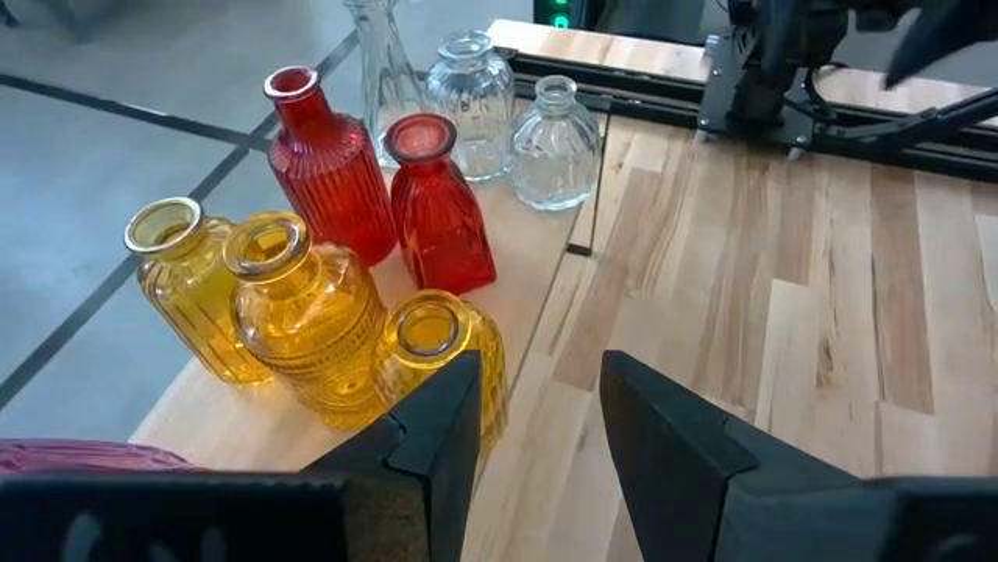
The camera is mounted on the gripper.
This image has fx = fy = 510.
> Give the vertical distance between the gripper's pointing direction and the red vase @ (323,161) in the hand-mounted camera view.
Up: 25 millimetres
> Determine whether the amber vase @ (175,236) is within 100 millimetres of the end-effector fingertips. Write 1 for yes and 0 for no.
0
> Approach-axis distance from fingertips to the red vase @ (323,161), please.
187 millimetres
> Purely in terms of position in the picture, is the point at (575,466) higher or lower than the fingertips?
Lower
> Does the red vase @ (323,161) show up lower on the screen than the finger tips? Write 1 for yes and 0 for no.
0
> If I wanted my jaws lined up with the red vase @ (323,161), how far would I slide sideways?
Left: 109 millimetres
